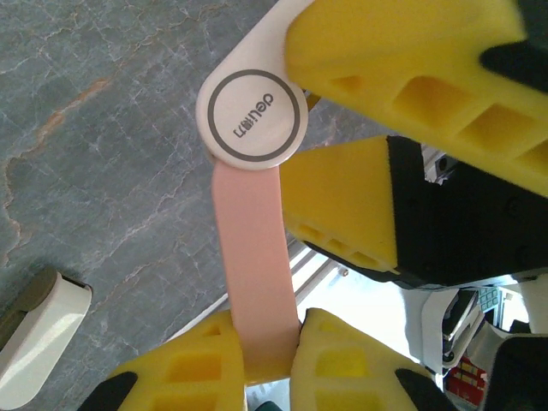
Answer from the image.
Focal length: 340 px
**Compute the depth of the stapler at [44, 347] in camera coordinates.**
approx. 6.8 inches

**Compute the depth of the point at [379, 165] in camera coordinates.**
approx. 5.5 inches

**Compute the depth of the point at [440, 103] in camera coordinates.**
approx. 2.4 inches

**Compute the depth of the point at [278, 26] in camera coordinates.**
approx. 3.0 inches

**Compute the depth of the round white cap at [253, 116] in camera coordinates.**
approx. 3.0 inches

